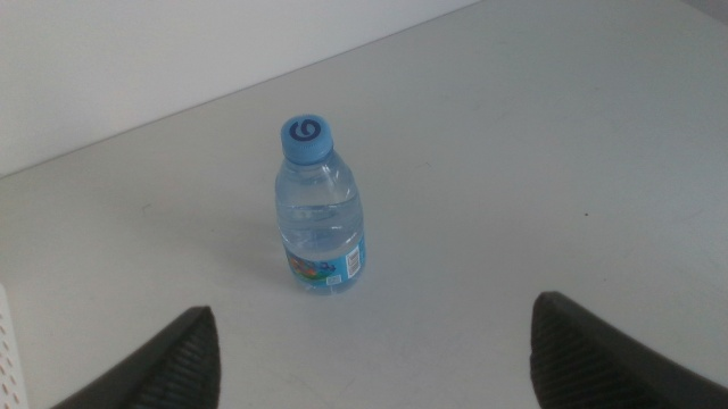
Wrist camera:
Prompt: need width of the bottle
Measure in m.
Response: 0.062 meters.

